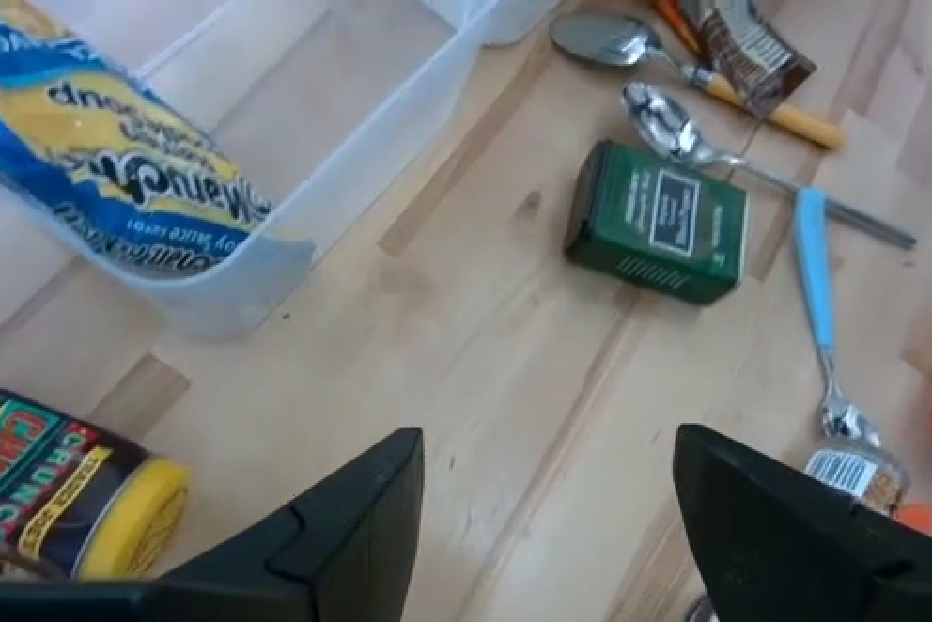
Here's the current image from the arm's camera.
> How far do I need to slide sideways to line up with the small green box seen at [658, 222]? Report lengths in cm.
Measured left/right from the fingertips, the small green box sits 6.6 centimetres to the right.
> How much further along its pointing direction must the tool tip go to reach the level of the yellow-capped spice jar? Report lengths in cm.
The fingertips would draw even with the yellow-capped spice jar after a forward move of 6.8 centimetres.
> find the forward offset of the small green box from the fingertips along the approach axis
Report lengths in cm.
The approach-axis offset between the TCP and the small green box is 19.5 centimetres.
